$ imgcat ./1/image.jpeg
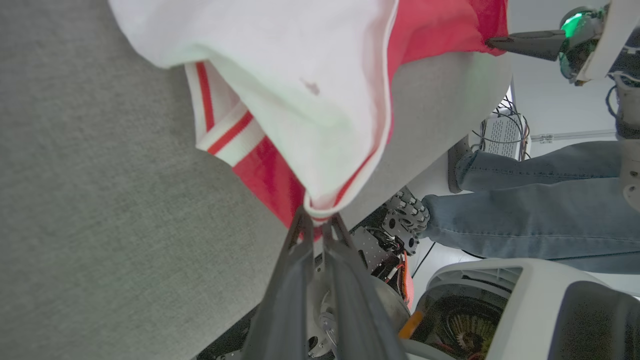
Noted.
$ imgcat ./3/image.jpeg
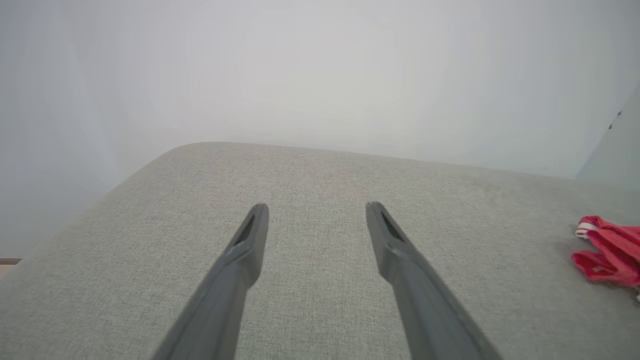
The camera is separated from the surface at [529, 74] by 55.5 centimetres.
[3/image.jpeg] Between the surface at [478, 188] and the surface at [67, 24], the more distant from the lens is the surface at [67, 24].
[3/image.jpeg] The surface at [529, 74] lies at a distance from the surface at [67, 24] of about 108.3 centimetres.
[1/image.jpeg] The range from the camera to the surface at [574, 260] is 53.6 centimetres.
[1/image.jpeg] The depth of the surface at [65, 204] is 10.5 centimetres.
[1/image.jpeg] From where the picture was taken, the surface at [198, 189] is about 13.8 centimetres away.
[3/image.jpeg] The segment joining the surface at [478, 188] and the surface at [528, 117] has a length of 39.2 centimetres.
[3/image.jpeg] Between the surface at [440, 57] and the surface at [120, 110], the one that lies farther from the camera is the surface at [120, 110].
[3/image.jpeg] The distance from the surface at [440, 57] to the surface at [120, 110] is 81.3 centimetres.
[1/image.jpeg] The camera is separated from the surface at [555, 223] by 56.7 centimetres.
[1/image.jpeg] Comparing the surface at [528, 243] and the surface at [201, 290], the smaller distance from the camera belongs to the surface at [201, 290].
